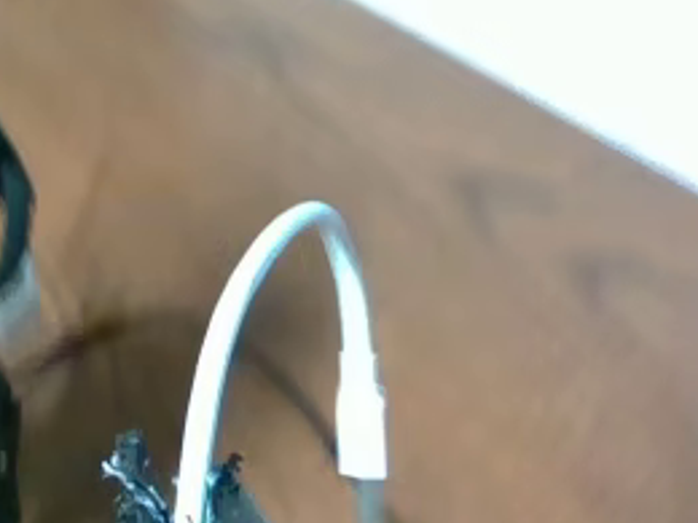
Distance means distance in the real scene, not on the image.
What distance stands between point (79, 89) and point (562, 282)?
373 millimetres

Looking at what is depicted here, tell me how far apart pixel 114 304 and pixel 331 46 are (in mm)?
285

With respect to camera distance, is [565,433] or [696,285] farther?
[696,285]

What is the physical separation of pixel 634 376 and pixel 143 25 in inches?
17.97

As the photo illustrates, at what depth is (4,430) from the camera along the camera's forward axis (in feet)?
1.052

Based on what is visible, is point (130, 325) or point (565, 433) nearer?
point (565, 433)

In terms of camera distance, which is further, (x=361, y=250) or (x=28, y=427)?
(x=361, y=250)

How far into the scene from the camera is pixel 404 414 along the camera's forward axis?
455mm

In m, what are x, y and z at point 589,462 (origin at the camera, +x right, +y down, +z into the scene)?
(0.108, 0.094, 0.442)

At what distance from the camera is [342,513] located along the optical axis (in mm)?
418

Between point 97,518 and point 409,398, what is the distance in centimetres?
16.8

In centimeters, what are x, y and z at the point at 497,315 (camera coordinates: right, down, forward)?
(7.6, 2.9, 49.9)

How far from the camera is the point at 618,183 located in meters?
0.570

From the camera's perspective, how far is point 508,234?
54.0 centimetres

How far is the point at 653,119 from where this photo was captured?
21.76 inches

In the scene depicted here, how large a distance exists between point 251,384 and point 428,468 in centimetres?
9.9

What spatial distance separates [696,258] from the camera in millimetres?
528

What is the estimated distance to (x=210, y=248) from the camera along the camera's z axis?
53.1cm

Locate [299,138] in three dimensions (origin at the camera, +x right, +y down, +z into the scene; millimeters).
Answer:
(-36, -84, 600)

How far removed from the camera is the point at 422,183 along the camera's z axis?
570mm

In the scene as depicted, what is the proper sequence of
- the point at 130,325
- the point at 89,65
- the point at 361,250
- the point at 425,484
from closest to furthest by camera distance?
1. the point at 425,484
2. the point at 130,325
3. the point at 361,250
4. the point at 89,65

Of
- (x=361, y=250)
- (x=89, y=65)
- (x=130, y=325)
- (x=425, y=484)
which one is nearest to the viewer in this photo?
(x=425, y=484)

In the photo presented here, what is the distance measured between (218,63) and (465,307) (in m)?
0.287
